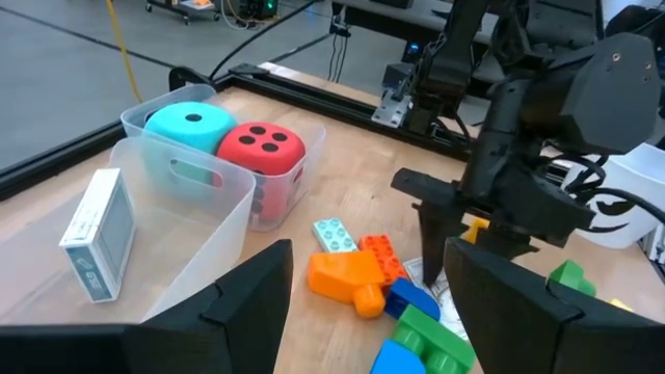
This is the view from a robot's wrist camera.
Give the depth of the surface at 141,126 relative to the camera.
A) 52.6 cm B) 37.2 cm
B) 37.2 cm
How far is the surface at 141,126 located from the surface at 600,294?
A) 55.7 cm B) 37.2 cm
A) 55.7 cm
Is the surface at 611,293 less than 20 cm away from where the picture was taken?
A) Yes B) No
B) No
